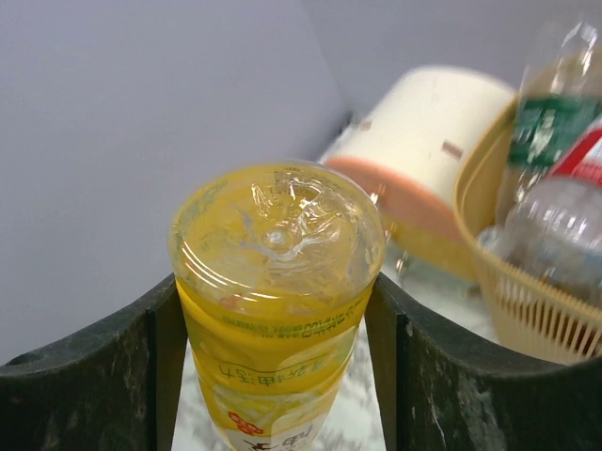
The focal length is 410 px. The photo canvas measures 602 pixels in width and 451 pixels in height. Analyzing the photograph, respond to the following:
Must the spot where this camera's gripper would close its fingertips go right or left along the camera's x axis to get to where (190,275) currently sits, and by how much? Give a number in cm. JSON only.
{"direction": "left", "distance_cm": 2.1}

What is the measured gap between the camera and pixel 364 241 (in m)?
0.12

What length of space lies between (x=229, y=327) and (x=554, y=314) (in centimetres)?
26.3

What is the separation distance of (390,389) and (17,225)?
61.0cm

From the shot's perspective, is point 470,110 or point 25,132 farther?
point 25,132

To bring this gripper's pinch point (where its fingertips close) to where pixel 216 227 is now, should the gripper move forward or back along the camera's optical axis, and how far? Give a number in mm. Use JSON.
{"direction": "back", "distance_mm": 27}

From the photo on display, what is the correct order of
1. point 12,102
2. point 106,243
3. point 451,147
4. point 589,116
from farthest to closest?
1. point 106,243
2. point 12,102
3. point 451,147
4. point 589,116

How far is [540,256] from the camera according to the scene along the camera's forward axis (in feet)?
0.87

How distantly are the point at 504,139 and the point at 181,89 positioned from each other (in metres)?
0.49

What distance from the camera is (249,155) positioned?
786 mm

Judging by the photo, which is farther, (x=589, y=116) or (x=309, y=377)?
(x=589, y=116)

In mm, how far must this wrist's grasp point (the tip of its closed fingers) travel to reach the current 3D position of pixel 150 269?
631

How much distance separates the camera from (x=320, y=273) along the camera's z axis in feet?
0.37

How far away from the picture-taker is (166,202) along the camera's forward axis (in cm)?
69.9

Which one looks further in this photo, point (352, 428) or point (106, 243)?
point (106, 243)

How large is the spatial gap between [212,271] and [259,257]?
0.01 metres

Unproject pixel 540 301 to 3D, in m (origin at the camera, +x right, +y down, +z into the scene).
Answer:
(0.167, 0.053, 0.284)

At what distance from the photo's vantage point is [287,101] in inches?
31.70

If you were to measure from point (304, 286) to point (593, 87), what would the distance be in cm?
33.1

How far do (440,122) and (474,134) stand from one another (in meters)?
0.04

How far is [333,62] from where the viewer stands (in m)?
0.77

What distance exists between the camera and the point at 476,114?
0.46 m

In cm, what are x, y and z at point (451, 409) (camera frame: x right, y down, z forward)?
(2.5, 3.0, 6.7)

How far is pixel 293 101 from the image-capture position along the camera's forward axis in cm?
81.5

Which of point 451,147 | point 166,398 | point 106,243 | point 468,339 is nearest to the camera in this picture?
point 468,339

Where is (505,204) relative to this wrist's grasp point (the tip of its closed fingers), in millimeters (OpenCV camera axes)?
(181, -37, 196)

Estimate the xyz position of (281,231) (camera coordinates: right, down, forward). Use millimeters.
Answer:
(-6, 2, 122)
